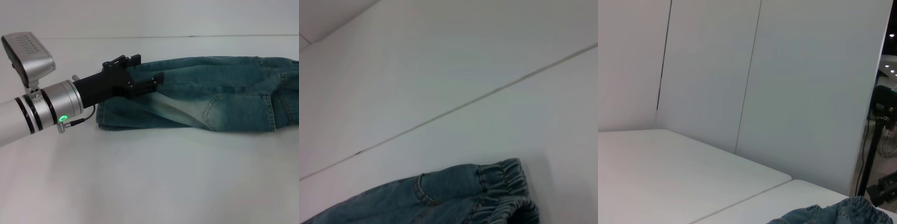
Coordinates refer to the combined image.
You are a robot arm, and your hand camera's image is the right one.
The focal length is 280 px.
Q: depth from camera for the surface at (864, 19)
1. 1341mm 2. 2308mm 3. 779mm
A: 3
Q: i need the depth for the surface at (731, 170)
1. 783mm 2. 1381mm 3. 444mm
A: 1
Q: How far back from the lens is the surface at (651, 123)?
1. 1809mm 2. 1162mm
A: 2
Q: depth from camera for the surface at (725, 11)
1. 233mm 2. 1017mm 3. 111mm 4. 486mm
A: 2
